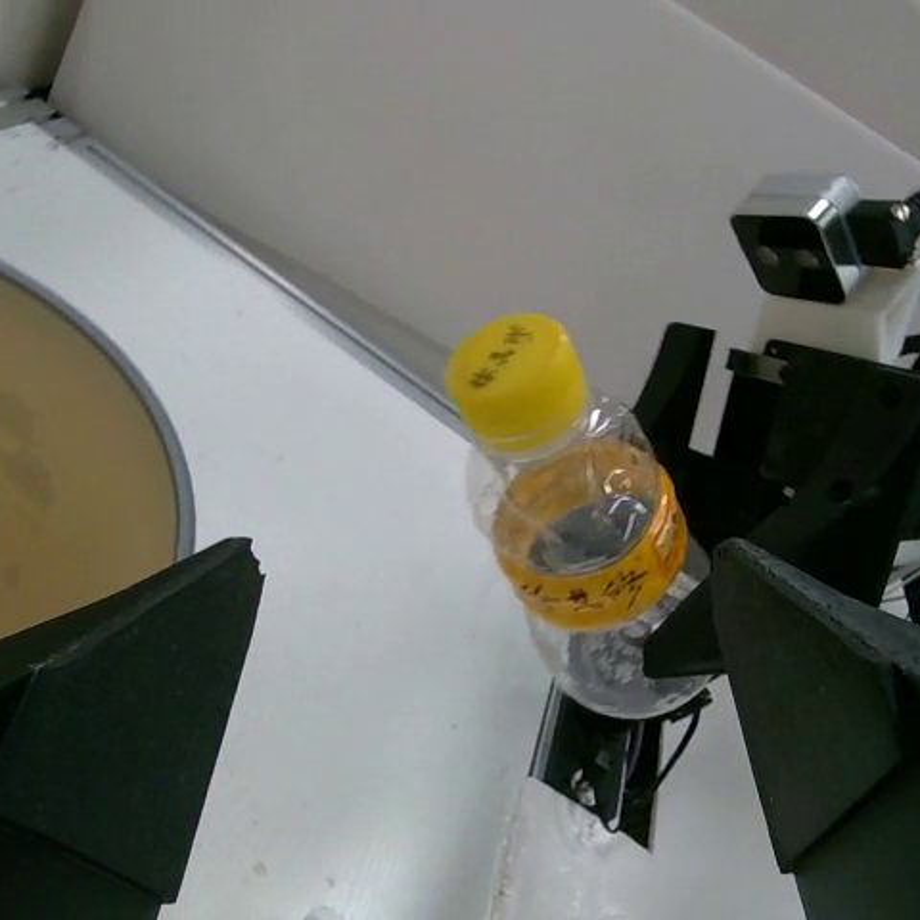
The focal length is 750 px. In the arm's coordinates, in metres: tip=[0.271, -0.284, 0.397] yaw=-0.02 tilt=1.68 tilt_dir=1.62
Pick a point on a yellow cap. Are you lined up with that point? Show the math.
Yellow cap: at (516, 384)
Spot straight below the gripper: below the picture
Offset right in the picture ≈ 0.003 m
Offset up in the picture ≈ 0.048 m
Picture right, in the arm's axes = (cos(yaw), sin(yaw)) = (cos(-0.02), sin(-0.02)) = (1.000, -0.020)
Picture up, in the arm's axes = (-sin(yaw), cos(yaw)) = (0.020, 1.000)
Move = offset right × picture right + offset up × picture up = 0.003 × (1.000, -0.020) + 0.048 × (0.020, 1.000) = (0.004, 0.048) m
Target = tip + move = (0.271, -0.284) + (0.004, 0.048) = (0.275, -0.236) m
Length of the move = √(0.004² + 0.048²) = 0.048 m
Lined up (within 0.02 m)? 0.048 ≥ 0.02, so no
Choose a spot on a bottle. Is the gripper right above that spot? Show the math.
Bottle: at (572, 493)
Spot straight below the gripper: below the picture
Offset right in the picture ≈ 0.032 m
Offset up in the picture ≈ 0.042 m
Picture right, in the arm's axes = (cos(yaw), sin(yaw)) = (cos(-0.02), sin(-0.02)) = (1.000, -0.020)
Picture up, in the arm's axes = (-sin(yaw), cos(yaw)) = (0.020, 1.000)
Move = offset right × picture right + offset up × picture up = 0.032 × (1.000, -0.020) + 0.042 × (0.020, 1.000) = (0.033, 0.041) m
Target = tip + move = (0.271, -0.284) + (0.033, 0.041) = (0.304, -0.243) m
Length of the move = √(0.033² + 0.041²) = 0.053 m
Lined up (within 0.02 m)? 0.053 ≥ 0.02, so no
